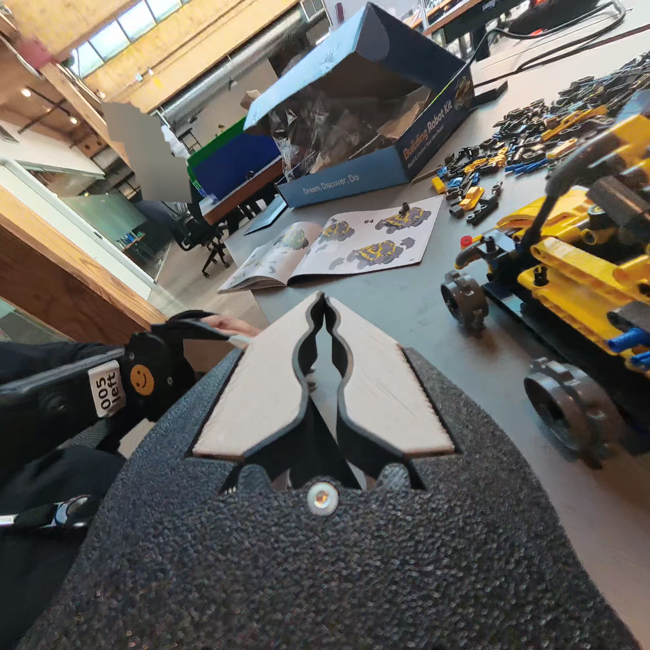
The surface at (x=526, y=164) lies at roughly 10.7 in from the camera.
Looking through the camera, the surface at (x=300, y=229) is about 16.8 in away.
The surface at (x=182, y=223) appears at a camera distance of 117.1 in.
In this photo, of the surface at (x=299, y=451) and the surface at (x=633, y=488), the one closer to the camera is the surface at (x=299, y=451).
